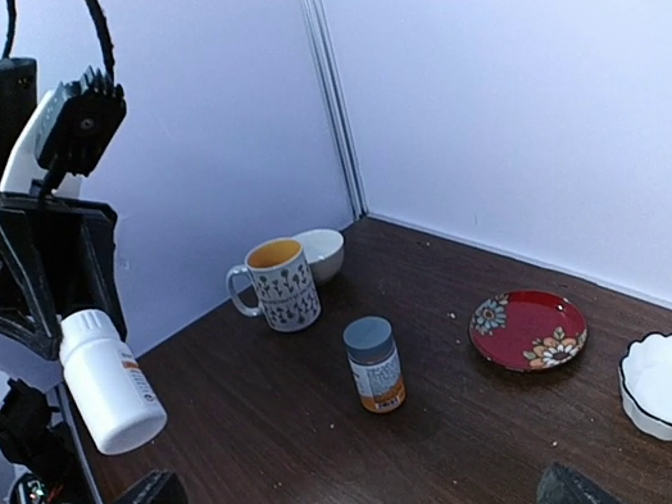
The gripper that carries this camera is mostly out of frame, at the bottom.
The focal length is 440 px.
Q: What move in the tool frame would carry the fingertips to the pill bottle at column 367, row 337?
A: It's 1.0 cm to the right, 15.7 cm down and 31.5 cm forward in the gripper's frame.
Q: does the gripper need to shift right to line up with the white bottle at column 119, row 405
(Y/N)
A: N
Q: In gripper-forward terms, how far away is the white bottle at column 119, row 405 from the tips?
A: The white bottle at column 119, row 405: 4.6 cm.
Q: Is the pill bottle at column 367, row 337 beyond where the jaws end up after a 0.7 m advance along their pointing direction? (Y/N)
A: N
